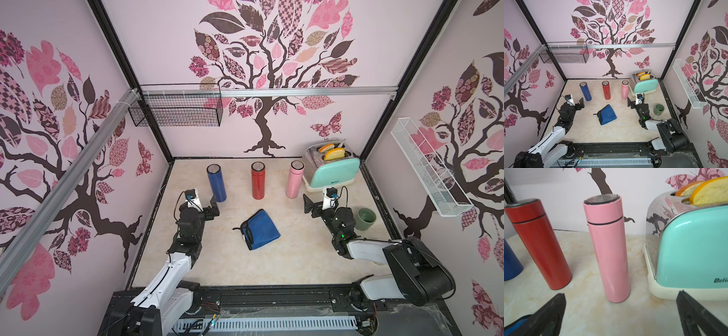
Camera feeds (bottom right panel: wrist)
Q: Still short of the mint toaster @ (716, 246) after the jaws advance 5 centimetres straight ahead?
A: Yes
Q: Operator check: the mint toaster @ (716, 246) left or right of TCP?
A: right
